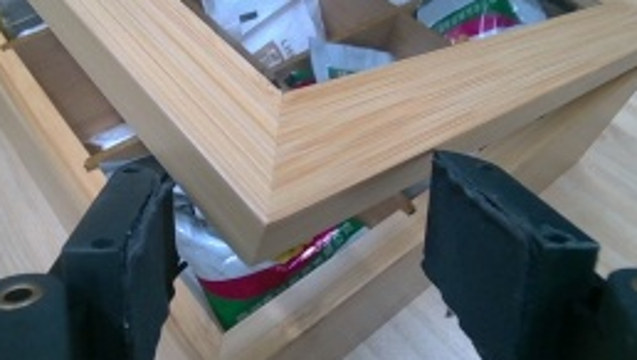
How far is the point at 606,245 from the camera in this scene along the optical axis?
0.865 feet

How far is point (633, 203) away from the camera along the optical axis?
28.1cm

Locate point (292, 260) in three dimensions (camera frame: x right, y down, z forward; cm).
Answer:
(-0.9, 2.5, 17.3)

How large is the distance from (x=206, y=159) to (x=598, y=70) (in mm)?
143

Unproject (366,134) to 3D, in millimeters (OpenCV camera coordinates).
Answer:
(9, -9, 105)

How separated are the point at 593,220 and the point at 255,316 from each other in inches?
7.78

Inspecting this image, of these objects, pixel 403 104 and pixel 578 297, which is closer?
pixel 578 297

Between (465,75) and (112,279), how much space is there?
0.366 feet

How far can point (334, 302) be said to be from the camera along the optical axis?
0.145 m

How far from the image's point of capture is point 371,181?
9.9 centimetres

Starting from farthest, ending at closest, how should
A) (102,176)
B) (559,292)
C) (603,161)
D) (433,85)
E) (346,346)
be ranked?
(603,161) > (346,346) > (102,176) > (433,85) > (559,292)

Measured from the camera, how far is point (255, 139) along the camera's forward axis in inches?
3.73

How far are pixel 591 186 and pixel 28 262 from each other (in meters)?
0.268

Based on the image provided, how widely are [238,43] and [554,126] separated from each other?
0.125 metres

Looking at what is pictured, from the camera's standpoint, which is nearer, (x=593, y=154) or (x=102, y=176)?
(x=102, y=176)

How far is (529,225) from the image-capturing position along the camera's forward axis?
0.076 metres

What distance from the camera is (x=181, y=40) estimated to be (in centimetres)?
11.4

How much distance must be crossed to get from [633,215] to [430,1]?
0.479ft

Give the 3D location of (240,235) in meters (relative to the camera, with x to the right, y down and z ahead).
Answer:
(-0.013, 0.009, 0.089)

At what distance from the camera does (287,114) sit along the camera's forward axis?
10.3 centimetres

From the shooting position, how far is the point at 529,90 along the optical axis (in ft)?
0.498

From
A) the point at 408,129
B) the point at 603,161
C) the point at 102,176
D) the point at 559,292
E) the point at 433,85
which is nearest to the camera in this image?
the point at 559,292

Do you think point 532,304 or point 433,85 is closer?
point 532,304
